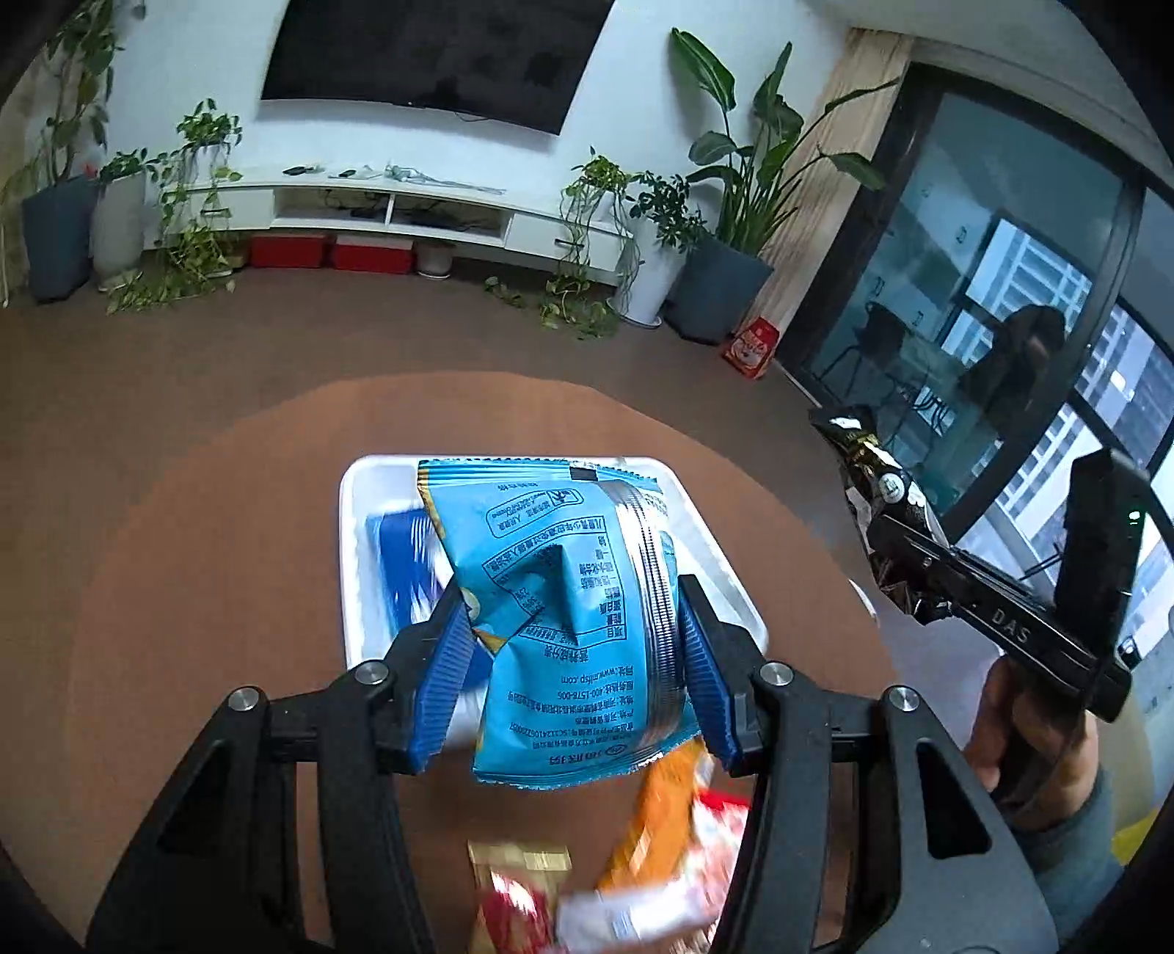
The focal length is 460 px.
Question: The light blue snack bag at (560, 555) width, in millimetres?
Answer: Roughly 49 millimetres.

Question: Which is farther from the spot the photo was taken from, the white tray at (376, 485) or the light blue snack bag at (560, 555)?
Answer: The white tray.

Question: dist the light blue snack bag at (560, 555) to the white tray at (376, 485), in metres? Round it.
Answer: Roughly 0.23 metres.

